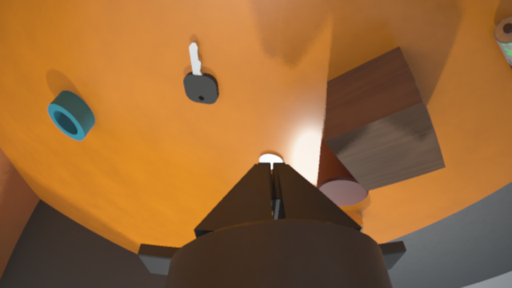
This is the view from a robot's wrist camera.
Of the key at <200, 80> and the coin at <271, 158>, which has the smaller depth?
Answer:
key
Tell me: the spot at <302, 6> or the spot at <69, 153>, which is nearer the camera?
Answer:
spot at <302, 6>
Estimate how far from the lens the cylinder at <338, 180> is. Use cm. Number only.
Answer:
13.2
